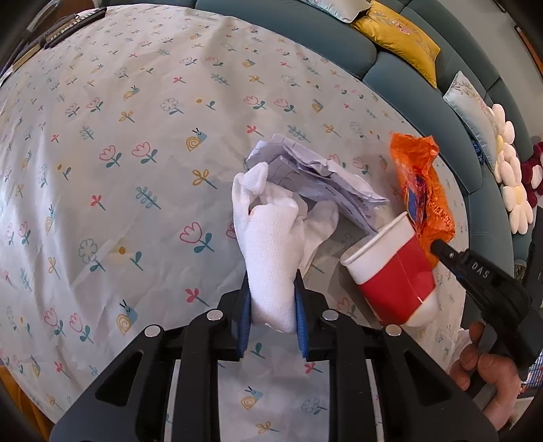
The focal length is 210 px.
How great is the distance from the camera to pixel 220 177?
0.143 metres

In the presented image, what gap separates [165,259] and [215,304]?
42 mm

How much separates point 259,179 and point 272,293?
0.058m

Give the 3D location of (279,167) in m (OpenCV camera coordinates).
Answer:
(0.004, -0.032, 0.121)

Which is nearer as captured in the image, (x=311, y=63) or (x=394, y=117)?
(x=311, y=63)

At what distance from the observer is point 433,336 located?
0.168 metres

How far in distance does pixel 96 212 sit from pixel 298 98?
0.704 feet

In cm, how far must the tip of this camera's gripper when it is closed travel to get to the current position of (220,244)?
3.8

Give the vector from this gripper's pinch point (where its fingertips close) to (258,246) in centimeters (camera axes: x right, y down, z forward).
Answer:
(-0.7, -2.2, -2.5)

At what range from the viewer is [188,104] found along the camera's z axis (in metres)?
0.152

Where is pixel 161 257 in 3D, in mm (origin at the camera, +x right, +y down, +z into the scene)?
(-70, 23, 117)

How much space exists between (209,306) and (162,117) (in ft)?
0.494

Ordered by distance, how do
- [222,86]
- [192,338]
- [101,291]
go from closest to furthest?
[192,338], [101,291], [222,86]

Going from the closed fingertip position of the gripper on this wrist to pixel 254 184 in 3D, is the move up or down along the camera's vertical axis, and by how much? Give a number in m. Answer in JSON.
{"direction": "up", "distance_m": 0.054}

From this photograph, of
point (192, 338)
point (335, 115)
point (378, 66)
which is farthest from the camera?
point (378, 66)

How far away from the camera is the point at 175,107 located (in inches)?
5.83

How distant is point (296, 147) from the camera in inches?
4.71

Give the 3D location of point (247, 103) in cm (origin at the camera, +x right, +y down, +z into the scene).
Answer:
(-2.3, -10.8, 17.2)

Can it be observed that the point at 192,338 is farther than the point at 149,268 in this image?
No

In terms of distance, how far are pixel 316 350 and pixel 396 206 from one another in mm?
186

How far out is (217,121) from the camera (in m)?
0.156

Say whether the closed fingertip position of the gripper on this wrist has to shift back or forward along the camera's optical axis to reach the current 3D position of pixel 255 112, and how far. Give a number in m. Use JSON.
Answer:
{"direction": "forward", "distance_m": 0.041}

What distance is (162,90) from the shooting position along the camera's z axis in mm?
149

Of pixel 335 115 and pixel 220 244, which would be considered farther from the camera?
pixel 335 115

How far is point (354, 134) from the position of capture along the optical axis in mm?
206

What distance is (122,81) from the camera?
5.43 inches
